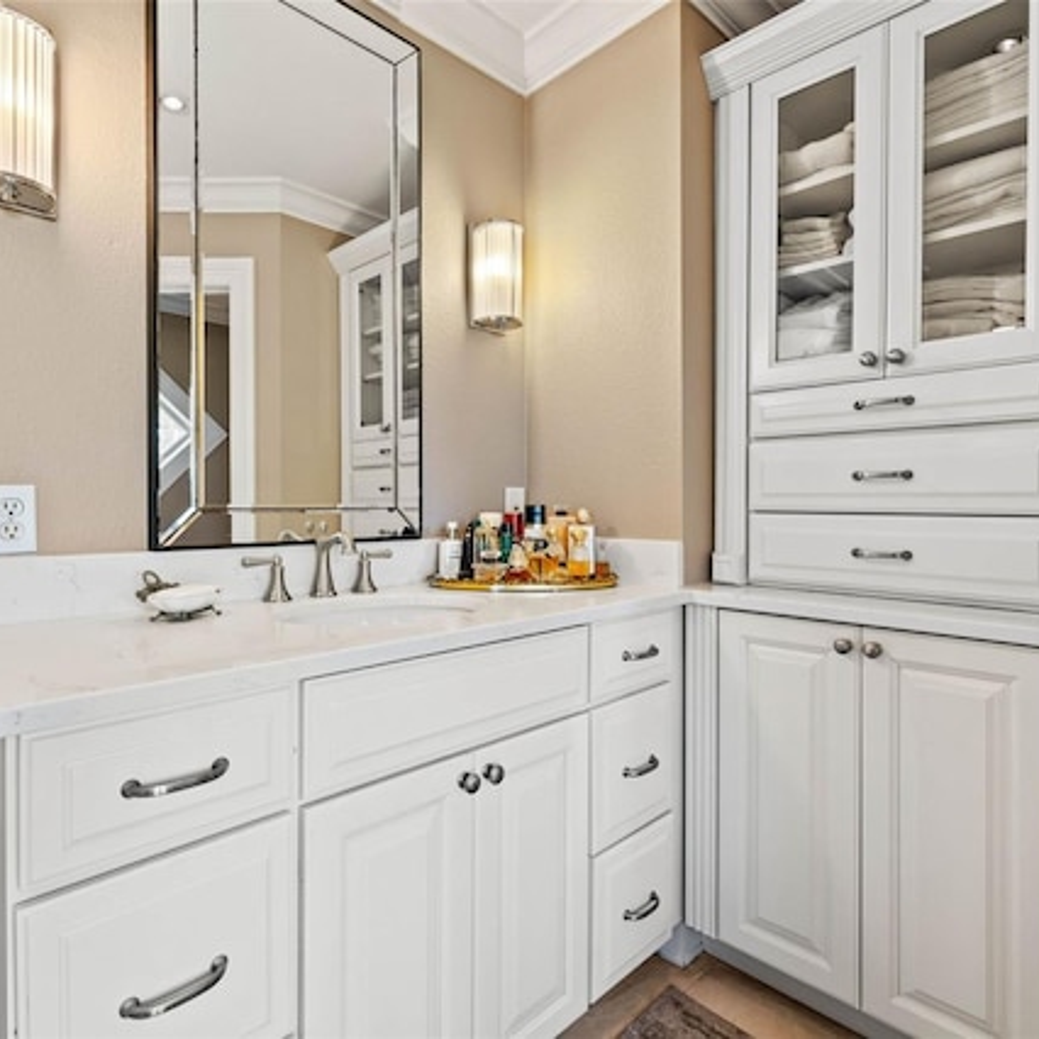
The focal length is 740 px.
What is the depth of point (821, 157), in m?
1.729
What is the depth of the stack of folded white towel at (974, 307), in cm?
150.6
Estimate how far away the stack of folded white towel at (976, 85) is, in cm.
150.0
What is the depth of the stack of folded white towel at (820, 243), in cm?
174.9
